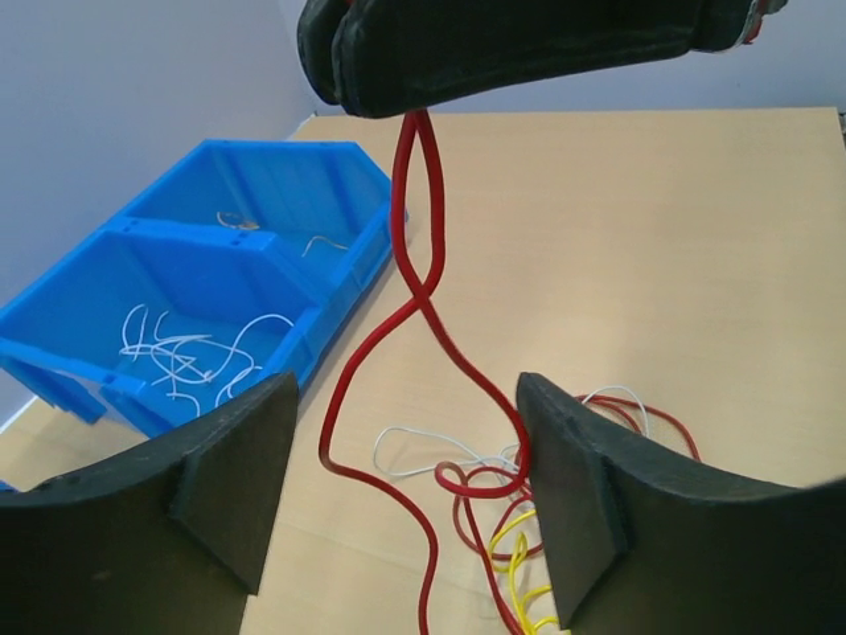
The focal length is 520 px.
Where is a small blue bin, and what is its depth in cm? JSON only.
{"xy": [266, 234], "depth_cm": 41.4}
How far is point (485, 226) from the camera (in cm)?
54.5
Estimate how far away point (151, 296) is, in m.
0.52
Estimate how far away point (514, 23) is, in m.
0.09
